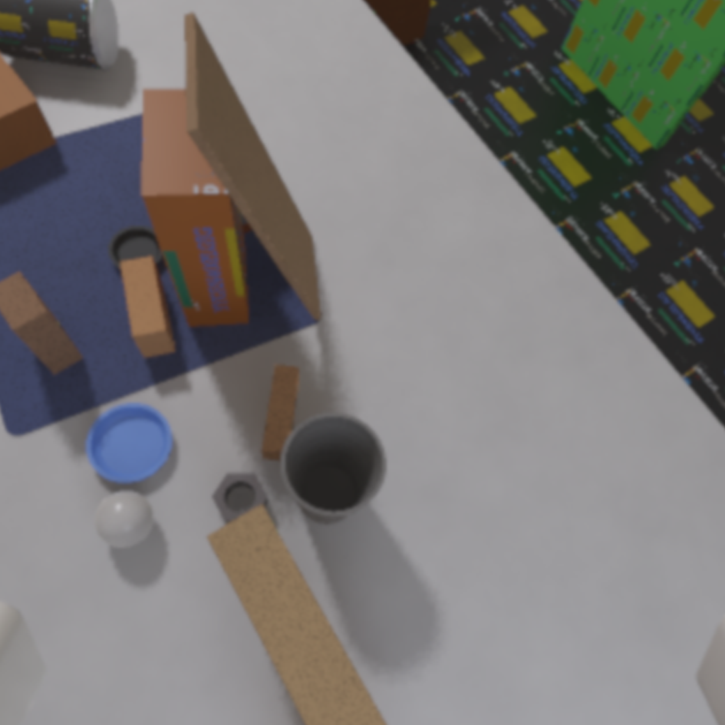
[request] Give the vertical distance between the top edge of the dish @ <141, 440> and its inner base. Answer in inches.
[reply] 0.4 in
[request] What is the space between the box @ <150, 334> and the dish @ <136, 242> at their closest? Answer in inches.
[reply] 0.4 in
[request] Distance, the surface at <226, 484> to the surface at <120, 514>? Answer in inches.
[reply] 3.2 in
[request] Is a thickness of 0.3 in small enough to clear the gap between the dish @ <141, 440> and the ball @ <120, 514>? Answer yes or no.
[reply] Yes
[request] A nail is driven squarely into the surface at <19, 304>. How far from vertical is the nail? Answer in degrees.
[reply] 0°
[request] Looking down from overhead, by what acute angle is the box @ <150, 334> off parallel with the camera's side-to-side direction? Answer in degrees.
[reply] 74°
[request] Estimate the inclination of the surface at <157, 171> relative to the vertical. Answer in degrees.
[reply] 90°
